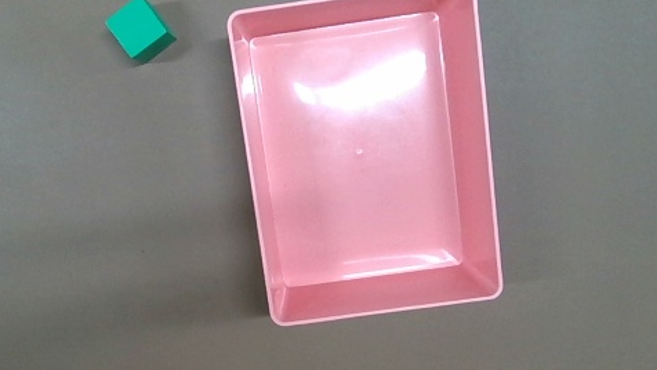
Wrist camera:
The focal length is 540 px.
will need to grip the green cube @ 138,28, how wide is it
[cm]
5.0cm
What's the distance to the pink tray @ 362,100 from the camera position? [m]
0.615m
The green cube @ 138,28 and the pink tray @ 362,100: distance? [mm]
258mm
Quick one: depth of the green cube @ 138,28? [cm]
56.8cm
